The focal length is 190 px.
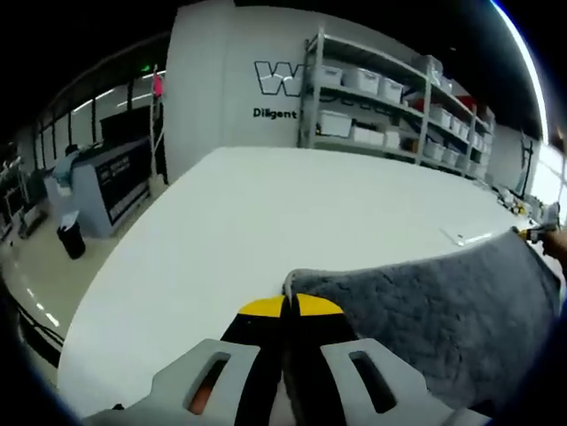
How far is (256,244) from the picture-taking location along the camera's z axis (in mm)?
186

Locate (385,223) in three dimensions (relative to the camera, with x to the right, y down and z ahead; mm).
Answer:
(141, 15, 243)

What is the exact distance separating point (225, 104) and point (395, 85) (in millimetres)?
1949

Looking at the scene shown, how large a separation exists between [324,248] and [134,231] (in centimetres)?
22.7

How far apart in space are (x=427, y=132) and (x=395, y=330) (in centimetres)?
370.2

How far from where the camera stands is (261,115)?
6.667 feet

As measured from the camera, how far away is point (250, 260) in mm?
164

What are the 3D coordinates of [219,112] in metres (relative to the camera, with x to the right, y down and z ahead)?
(-0.759, -1.132, 1.826)

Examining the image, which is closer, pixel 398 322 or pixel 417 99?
pixel 398 322

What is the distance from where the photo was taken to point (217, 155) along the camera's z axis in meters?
0.529

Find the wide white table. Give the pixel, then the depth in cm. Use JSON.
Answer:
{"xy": [266, 213], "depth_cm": 24.3}

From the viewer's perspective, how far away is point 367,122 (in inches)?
89.19

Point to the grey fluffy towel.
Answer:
[443,311]

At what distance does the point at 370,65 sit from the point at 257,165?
2467 millimetres

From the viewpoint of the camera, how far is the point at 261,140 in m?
2.174

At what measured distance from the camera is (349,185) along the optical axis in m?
0.365

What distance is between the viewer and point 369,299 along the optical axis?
121 mm

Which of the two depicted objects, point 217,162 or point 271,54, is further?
point 271,54

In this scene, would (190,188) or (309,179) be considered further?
(309,179)
